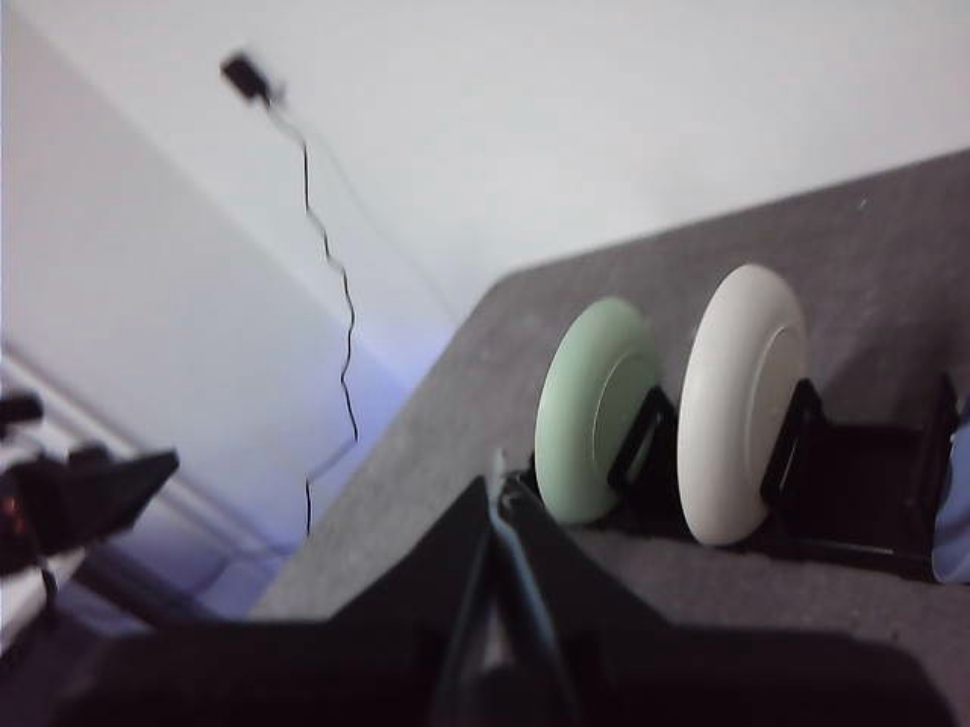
fingertip-to-plate at (746, 367) lateral offset = right 15.2 cm
the plate at (746, 367) depth along approach from the fingertips = 27.1 cm
